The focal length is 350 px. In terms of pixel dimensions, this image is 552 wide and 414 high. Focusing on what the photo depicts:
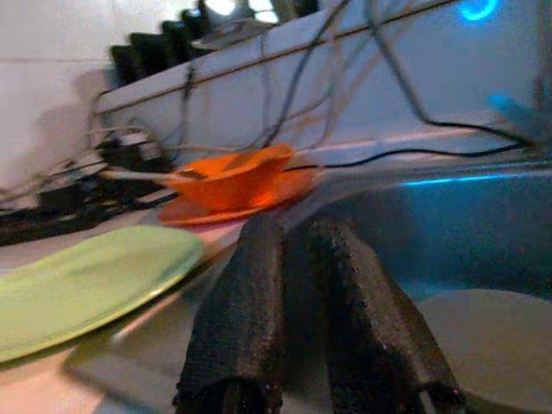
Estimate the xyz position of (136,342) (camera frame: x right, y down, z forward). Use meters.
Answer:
(-0.093, 0.094, 0.226)

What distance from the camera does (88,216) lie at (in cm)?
57.3

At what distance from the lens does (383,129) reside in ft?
1.706

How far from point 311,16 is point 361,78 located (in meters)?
0.111

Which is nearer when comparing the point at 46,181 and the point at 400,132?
the point at 400,132

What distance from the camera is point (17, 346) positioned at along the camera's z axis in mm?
231

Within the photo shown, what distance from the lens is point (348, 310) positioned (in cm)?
6.5

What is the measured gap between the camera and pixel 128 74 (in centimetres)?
81.9

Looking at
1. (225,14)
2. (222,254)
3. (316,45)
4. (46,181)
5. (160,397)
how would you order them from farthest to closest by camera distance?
(46,181) → (225,14) → (316,45) → (222,254) → (160,397)

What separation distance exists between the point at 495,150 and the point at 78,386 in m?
0.484

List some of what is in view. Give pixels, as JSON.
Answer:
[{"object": "grey dish", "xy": [487, 332]}]

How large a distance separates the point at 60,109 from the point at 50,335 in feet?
2.394

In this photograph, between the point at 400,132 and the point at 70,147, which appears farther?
the point at 70,147

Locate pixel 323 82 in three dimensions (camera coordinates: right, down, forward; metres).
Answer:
(0.072, -0.184, 0.529)

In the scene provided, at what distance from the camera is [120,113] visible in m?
0.836

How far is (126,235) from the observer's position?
0.417 meters

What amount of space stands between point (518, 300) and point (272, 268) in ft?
1.465

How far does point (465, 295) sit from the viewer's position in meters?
0.428
